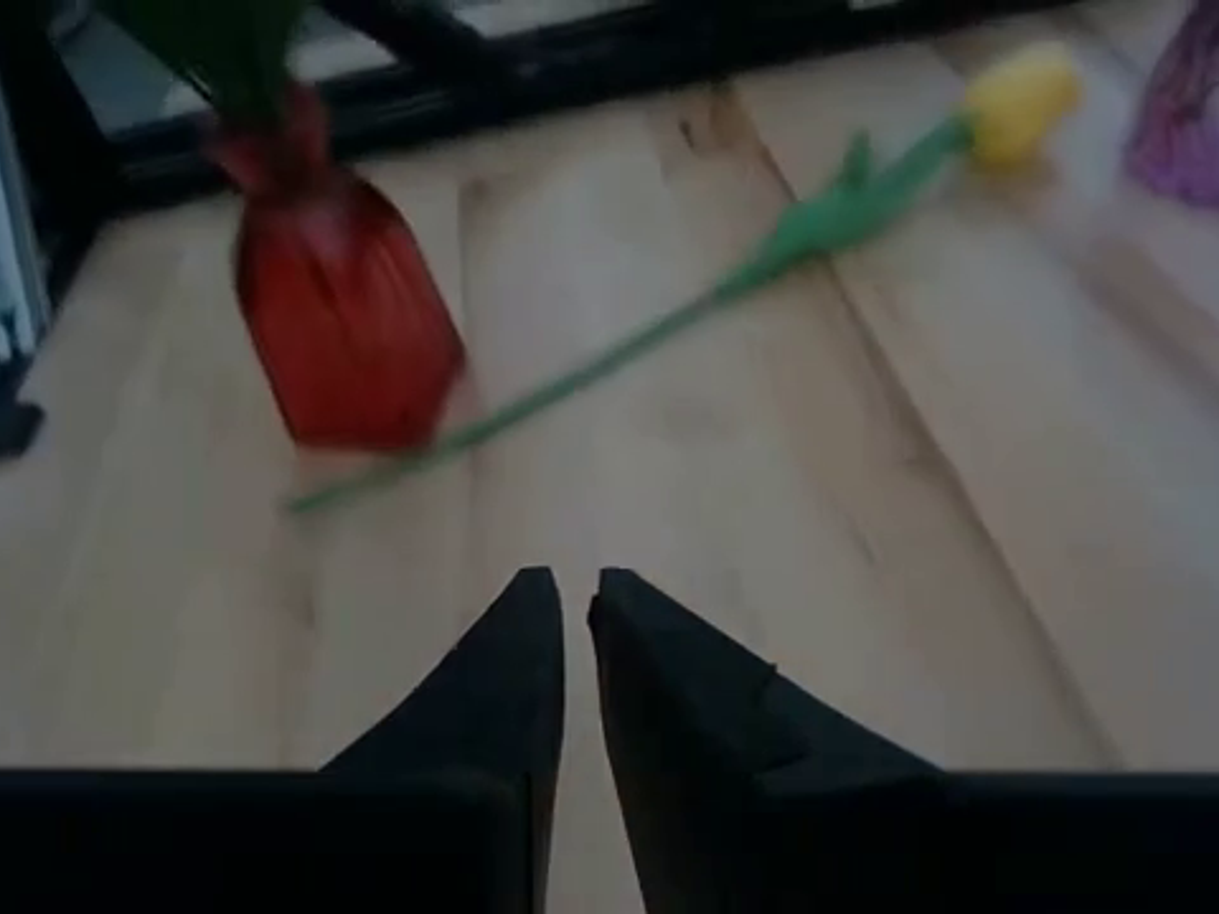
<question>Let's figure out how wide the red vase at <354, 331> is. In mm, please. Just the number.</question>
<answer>57</answer>
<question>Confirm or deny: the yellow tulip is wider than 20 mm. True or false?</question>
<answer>True</answer>
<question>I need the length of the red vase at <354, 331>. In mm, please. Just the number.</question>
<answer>103</answer>
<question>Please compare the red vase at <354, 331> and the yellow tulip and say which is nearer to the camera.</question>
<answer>red vase</answer>
